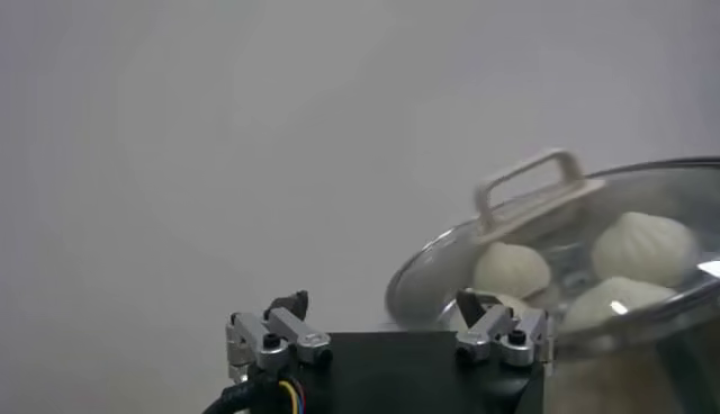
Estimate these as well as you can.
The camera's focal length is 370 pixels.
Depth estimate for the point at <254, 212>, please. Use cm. 57.3
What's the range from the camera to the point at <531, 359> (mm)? 142
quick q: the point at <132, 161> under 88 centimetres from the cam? Yes.
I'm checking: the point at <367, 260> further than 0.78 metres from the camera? No.
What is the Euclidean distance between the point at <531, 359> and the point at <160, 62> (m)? 0.593
